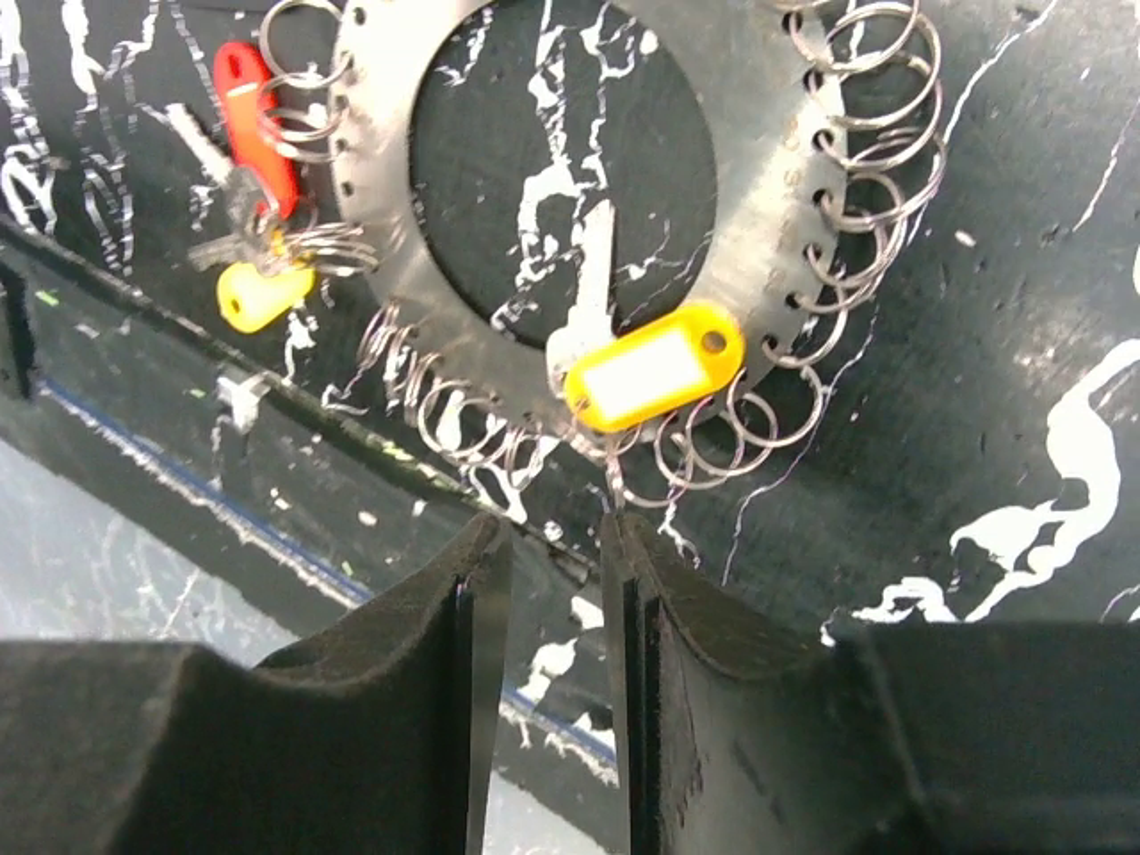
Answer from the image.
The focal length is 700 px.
If you guide a person facing the camera toward the red-headed key at pixel [239, 66] by clock directions, with 12 straight ahead, is it closer to 9 o'clock or 3 o'clock?
A: 9 o'clock B: 3 o'clock
B
Quick one: tapping the red-headed key at pixel [239, 66] to move it nearer the orange-yellow key at pixel [683, 357]. right or left side, as seen in the image?
A: left B: right
A
After trading the spots of the orange-yellow key at pixel [683, 357] and the yellow key at pixel [252, 298], which way would the orange-yellow key at pixel [683, 357] have moved in the picture, right or left?
A: right B: left
B
